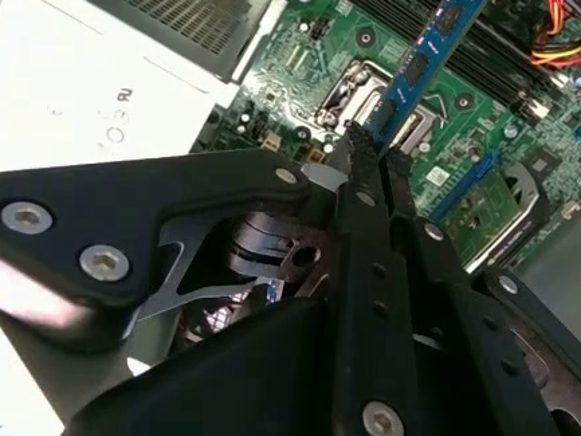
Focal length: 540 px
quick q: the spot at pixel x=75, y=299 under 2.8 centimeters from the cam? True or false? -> False.
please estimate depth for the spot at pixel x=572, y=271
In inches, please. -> 13.6
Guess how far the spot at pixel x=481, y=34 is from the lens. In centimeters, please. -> 29.9
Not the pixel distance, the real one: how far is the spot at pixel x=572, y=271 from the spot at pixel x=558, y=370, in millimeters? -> 285
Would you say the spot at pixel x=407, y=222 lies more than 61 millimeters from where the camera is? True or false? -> True.
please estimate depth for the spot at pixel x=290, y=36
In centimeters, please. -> 31.6
